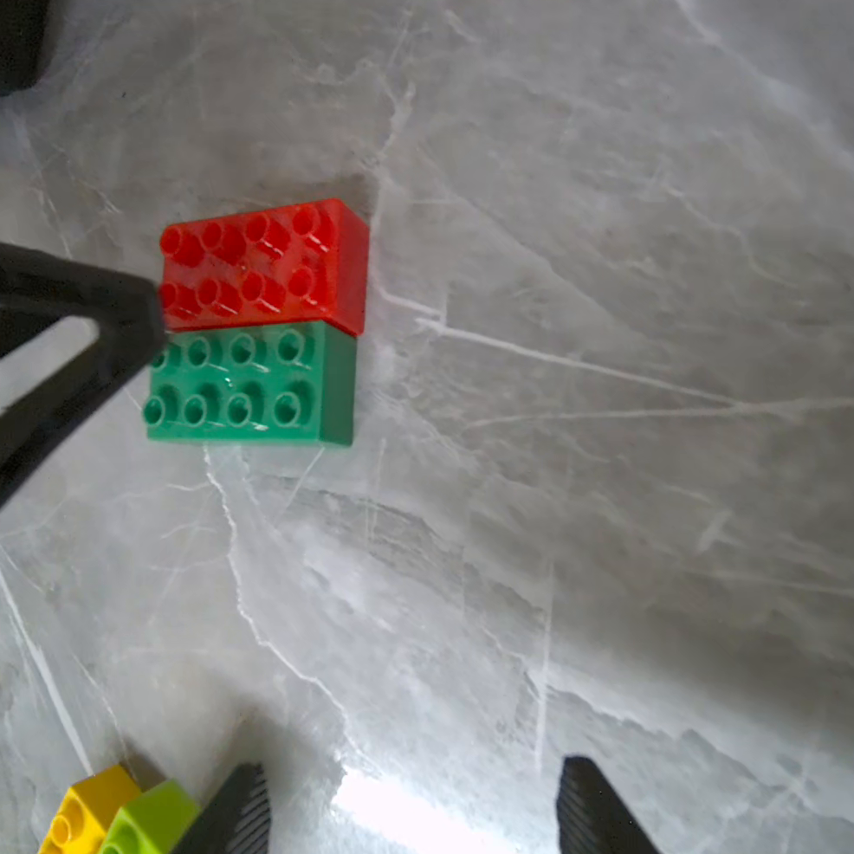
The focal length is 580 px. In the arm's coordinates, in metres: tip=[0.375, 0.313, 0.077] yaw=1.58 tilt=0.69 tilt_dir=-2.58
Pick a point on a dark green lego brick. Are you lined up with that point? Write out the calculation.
Dark green lego brick: pixel (249, 382)
Spot straight below the gripper: (500, 697)
Error right in the image ~ -0.067 m
Error up in the image ~ 0.081 m
Image right, in the arm's axes = (cos(yaw), sin(yaw)) = (cos(1.58), sin(1.58)) = (-0.009, 1.000)
Image up, in the arm's axes = (-sin(yaw), cos(yaw)) = (-1.000, -0.009)
Move = error right * image right + error up * image up = -0.067 * (-0.009, 1.000) + 0.081 * (-1.000, -0.009) = (-0.080, -0.068) m
Goal = tip + move = (0.375, 0.313) + (-0.080, -0.068) = (0.295, 0.245) m
Length of the move = sqrt((-0.080)**2 + (-0.068)**2) = 0.105 m
Lined up (within 0.02 m)? 0.105 >= 0.02, so no
